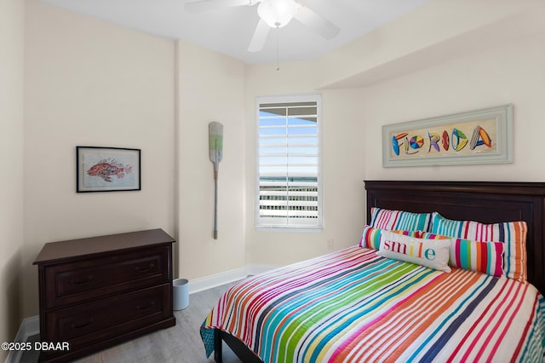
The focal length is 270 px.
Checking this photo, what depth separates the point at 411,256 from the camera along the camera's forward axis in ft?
7.11

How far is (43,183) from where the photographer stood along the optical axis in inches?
89.8

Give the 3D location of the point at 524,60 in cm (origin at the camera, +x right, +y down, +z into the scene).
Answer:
(200, -96, 210)

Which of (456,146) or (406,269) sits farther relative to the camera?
(456,146)

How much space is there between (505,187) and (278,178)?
223cm

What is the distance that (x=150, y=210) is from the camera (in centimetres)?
285

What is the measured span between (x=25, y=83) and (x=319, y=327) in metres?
2.88

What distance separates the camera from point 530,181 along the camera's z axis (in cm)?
208

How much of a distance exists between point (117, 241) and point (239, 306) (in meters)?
1.33

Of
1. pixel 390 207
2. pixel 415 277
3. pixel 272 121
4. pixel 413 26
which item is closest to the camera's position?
pixel 415 277

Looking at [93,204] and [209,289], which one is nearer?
[93,204]

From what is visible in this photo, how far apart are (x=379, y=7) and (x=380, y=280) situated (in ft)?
7.39

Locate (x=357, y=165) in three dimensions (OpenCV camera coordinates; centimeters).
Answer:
(106, -20, 331)

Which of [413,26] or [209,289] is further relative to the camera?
[209,289]

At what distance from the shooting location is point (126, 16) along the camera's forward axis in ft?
8.16

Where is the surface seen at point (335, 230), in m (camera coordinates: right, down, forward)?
(0.79, 0.62, 3.37)

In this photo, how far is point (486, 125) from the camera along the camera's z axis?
2283 millimetres

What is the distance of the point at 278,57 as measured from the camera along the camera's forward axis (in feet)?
10.8

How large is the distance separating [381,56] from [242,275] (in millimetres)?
2982

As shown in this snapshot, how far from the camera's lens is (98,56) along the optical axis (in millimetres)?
2529

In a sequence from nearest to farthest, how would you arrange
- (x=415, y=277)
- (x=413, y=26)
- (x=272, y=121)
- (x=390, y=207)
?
(x=415, y=277) → (x=413, y=26) → (x=390, y=207) → (x=272, y=121)

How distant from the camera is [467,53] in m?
2.39

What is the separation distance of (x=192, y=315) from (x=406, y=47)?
3.19 m
